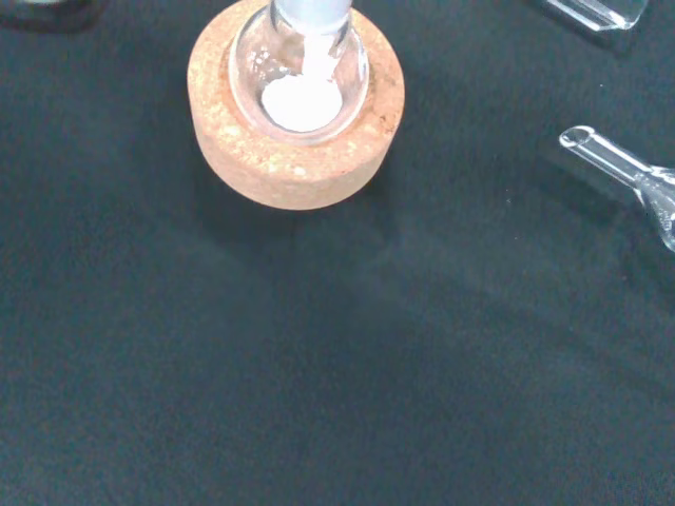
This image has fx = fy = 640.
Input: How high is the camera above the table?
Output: 0.23 metres
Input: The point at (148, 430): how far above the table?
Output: 0.00 metres
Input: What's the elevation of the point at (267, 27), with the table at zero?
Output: 0.05 metres
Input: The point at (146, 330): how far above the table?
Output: 0.00 metres
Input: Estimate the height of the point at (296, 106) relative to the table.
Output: 0.03 metres
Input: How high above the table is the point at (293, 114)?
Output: 0.03 metres
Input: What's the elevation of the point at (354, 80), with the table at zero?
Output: 0.03 metres
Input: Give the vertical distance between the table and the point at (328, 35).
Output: 0.06 metres
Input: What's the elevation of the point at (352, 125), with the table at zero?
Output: 0.03 metres
